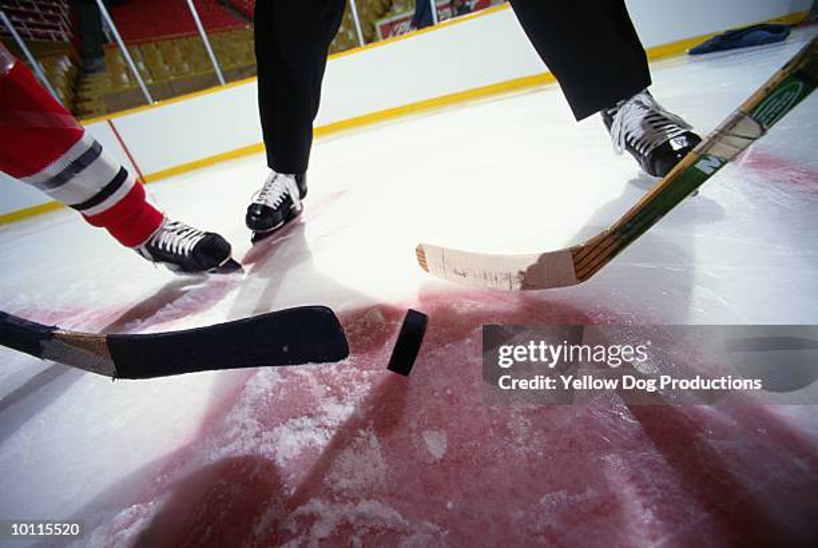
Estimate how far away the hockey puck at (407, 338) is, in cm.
47.0
